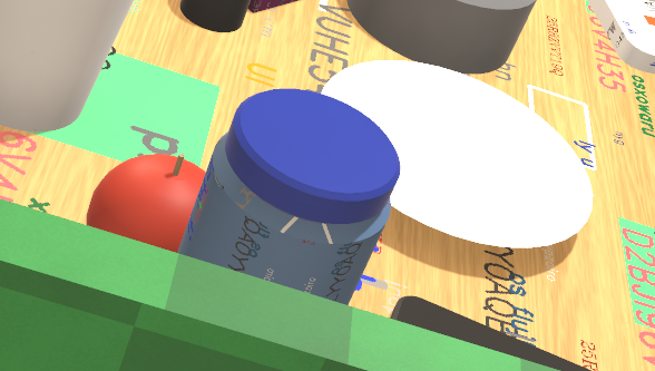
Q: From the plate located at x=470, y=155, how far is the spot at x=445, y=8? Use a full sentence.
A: The real-world distance between the plate located at x=470, y=155 and the spot at x=445, y=8 is approximately 10.0 cm.
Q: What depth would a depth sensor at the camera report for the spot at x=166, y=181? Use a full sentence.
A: Relative to the camera, the spot at x=166, y=181 sits at a depth of 59.9 cm.
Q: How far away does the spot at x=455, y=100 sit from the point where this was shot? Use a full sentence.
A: The image puts the spot at x=455, y=100 at a depth of 82.0 cm.
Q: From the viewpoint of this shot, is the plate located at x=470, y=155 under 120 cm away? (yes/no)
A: yes
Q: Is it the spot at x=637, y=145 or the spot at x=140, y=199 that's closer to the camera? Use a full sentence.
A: Depth-wise, of the spot at x=637, y=145 and the spot at x=140, y=199, the nearer is the spot at x=140, y=199.
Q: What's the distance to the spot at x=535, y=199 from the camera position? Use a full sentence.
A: From the lens, the spot at x=535, y=199 is about 77.5 cm away.
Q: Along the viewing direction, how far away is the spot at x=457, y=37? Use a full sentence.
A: The spot at x=457, y=37 sits 85.2 cm from the camera.
